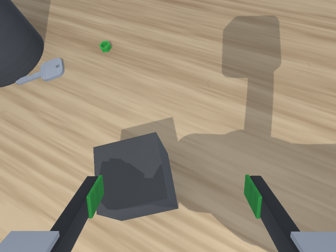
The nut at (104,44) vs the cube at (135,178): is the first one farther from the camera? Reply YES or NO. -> YES.
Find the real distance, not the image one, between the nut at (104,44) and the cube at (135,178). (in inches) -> 6.1 in.
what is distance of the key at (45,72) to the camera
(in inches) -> 9.6 in.
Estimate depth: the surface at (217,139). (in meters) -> 0.188 m.
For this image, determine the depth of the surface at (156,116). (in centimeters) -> 20.5 cm.
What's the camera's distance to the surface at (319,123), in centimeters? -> 17.9 cm.
